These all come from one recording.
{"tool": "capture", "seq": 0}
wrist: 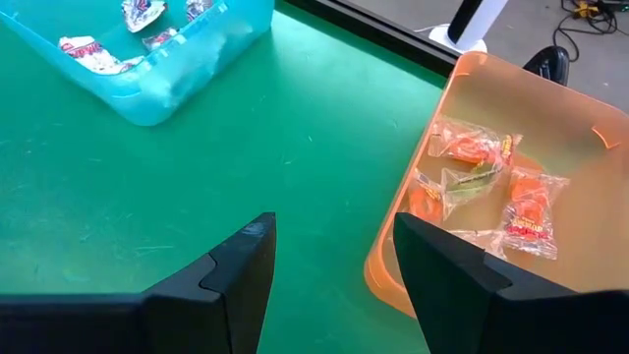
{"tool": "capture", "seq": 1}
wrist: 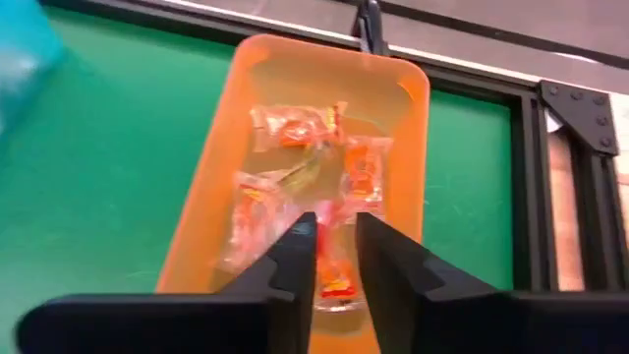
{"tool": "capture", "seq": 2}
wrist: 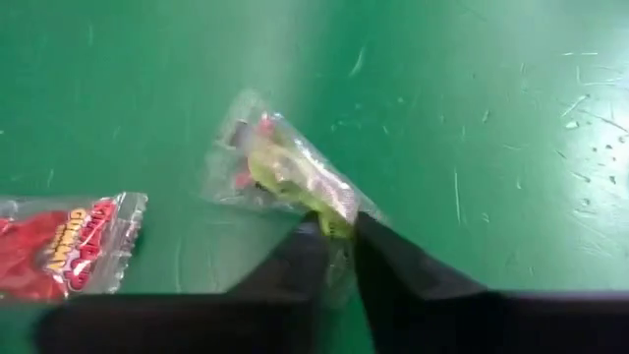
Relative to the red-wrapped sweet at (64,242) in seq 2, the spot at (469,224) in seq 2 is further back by 2.6cm.
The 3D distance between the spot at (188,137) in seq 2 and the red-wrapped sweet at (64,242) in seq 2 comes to 4.6cm.
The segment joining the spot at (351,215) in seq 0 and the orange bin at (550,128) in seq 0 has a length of 17.1cm.
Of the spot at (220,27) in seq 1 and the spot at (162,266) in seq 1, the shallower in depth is the spot at (162,266) in seq 1.
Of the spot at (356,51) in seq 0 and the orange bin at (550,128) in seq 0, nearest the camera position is the orange bin at (550,128) in seq 0.
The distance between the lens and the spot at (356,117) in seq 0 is 27.7cm.
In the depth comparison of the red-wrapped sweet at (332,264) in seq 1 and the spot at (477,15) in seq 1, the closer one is the red-wrapped sweet at (332,264) in seq 1.
